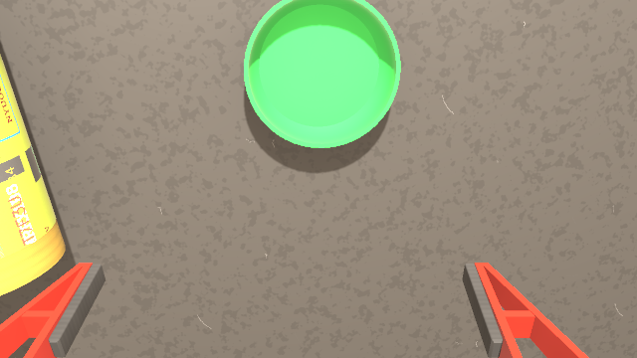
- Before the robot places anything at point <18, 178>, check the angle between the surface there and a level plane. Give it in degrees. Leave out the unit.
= 73
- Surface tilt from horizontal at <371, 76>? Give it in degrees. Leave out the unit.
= 1
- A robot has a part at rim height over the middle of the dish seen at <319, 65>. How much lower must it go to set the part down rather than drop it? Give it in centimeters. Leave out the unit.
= 1.4
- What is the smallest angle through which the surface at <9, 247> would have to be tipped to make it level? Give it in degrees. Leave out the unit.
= 47
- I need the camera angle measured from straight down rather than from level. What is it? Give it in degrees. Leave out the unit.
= 21
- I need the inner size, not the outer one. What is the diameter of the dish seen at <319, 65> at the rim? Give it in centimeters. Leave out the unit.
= 6.9
